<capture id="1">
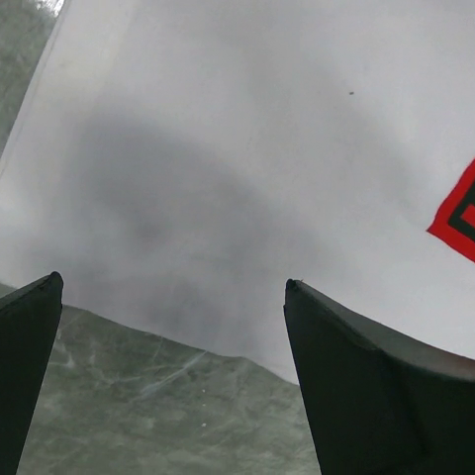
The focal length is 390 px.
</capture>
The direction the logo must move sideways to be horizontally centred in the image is left.
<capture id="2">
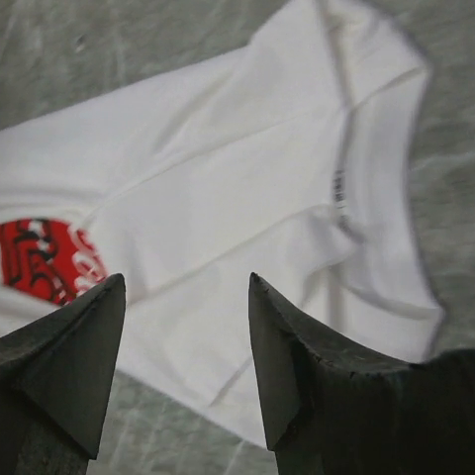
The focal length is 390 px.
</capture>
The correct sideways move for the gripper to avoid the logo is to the right.
